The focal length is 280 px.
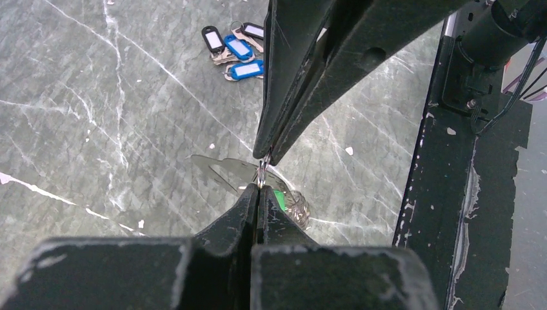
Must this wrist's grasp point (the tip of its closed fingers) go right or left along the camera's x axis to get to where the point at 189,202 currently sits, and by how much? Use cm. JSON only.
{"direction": "left", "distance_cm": 8.3}

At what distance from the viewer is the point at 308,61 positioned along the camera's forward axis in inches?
4.04

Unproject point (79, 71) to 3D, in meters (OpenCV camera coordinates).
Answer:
(-0.245, -0.108, 0.349)

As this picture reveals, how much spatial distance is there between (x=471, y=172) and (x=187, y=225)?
0.32 m

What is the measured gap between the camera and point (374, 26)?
85 mm

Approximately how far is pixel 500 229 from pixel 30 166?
52.0 cm

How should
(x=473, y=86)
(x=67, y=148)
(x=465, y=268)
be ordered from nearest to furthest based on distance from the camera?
1. (x=465, y=268)
2. (x=67, y=148)
3. (x=473, y=86)

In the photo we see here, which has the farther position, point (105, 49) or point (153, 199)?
point (105, 49)

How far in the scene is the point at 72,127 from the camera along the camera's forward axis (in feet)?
1.06

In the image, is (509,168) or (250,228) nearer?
(250,228)

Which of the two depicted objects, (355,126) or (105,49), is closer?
(355,126)

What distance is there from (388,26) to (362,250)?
0.247ft

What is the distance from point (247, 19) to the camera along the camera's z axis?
385 mm

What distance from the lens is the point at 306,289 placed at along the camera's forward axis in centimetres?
3.1

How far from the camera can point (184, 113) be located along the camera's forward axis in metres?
0.33

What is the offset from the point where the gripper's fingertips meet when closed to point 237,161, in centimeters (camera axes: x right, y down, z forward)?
(-3.4, -1.2, 16.8)

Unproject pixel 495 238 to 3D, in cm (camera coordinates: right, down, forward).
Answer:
(23.8, 8.7, 29.4)

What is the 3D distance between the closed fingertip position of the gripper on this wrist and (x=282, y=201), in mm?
157

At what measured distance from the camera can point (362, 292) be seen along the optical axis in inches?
1.20

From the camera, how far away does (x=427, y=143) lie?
13.04 inches

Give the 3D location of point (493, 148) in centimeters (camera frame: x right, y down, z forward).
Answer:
(26.3, -1.0, 32.8)

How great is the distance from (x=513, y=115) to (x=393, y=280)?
0.43 meters

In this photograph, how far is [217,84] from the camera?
0.35 metres

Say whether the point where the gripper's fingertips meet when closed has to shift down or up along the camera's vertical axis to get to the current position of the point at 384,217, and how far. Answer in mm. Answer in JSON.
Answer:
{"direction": "down", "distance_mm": 48}

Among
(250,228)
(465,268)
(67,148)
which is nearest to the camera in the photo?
(250,228)

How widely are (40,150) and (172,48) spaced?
0.20 meters
